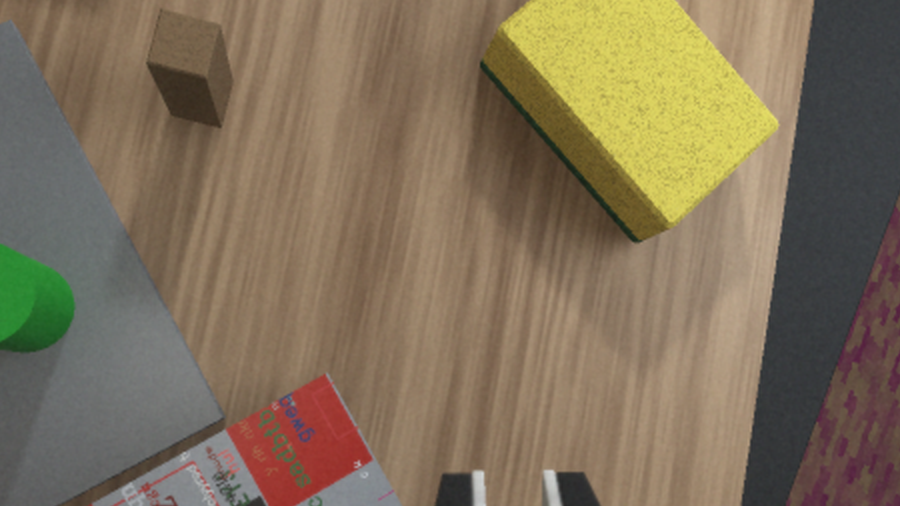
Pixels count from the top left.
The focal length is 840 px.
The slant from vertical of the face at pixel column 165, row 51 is 90°.
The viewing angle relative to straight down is 14°.
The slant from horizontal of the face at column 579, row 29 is 0°.
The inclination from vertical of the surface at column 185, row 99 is 0°.
